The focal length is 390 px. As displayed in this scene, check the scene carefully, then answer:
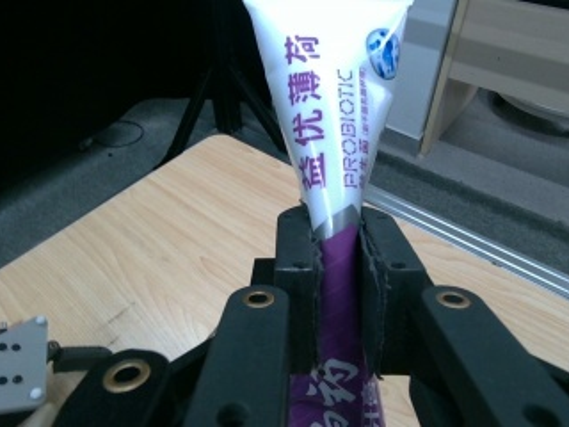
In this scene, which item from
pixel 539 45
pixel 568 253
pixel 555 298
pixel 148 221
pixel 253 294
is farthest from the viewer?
pixel 568 253

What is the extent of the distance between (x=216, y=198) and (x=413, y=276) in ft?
1.416

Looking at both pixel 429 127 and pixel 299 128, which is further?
pixel 429 127

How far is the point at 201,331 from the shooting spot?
1.202 ft

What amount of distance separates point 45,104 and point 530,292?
1.530m

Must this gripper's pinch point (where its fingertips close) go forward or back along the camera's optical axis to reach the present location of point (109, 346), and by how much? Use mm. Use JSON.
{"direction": "forward", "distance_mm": 248}

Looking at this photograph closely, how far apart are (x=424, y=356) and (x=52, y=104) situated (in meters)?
1.616

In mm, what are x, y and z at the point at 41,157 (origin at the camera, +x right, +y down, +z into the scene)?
(-895, -207, 1451)

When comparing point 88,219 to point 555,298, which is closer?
point 555,298

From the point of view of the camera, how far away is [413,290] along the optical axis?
0.074 metres

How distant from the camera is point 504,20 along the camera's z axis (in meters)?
1.056

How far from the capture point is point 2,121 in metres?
1.282

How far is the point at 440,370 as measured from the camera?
0.060 metres

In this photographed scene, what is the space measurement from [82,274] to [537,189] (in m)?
1.422

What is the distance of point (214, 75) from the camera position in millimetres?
1424

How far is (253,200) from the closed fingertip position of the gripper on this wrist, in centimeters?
37.8

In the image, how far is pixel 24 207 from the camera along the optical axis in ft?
4.609

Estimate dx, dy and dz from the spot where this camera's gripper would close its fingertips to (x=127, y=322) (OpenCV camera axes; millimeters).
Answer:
(-164, 99, 264)

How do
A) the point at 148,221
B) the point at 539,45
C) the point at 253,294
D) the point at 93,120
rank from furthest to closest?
the point at 93,120
the point at 539,45
the point at 148,221
the point at 253,294

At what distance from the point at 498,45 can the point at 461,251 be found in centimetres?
96.9

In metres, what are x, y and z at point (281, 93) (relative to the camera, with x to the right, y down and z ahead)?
(-0.001, -0.028, 0.091)

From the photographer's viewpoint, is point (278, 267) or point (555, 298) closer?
point (278, 267)

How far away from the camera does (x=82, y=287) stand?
15.96 inches

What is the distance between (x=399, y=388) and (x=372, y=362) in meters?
0.278

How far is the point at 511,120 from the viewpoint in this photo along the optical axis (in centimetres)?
160.6

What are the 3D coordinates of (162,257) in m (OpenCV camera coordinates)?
(-0.133, 0.048, 0.429)

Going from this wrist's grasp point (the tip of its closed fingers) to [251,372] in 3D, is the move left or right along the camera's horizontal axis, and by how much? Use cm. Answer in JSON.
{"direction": "left", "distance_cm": 1.7}
